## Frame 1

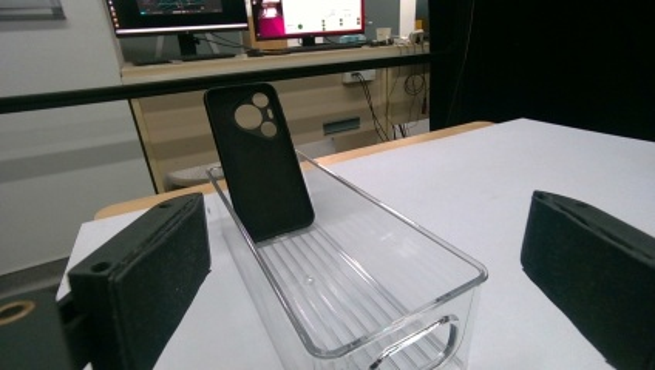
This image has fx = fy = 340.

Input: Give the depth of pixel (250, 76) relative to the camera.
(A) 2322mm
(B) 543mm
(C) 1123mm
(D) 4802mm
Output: C
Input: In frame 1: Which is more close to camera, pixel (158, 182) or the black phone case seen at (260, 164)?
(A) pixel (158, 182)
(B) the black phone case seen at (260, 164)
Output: B
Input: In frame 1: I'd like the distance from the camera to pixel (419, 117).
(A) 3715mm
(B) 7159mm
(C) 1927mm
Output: C
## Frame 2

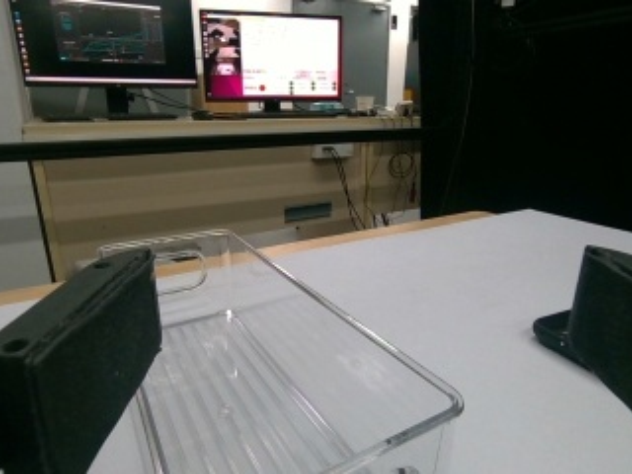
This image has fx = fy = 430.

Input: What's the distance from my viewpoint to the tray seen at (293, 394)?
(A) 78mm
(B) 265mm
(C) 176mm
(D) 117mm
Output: B
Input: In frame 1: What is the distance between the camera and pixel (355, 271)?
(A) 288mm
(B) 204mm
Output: A
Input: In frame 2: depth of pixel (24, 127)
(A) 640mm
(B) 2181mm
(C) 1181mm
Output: C
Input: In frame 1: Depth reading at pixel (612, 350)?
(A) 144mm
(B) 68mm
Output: B
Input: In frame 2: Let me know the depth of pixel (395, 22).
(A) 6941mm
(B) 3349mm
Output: B
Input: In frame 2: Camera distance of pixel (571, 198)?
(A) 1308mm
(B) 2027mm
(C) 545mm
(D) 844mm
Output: A
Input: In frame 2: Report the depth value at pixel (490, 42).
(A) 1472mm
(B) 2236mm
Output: A
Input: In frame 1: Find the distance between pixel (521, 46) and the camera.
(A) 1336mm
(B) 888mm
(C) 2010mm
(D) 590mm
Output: A
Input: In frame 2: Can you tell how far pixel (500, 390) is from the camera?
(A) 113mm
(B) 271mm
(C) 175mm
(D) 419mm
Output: B
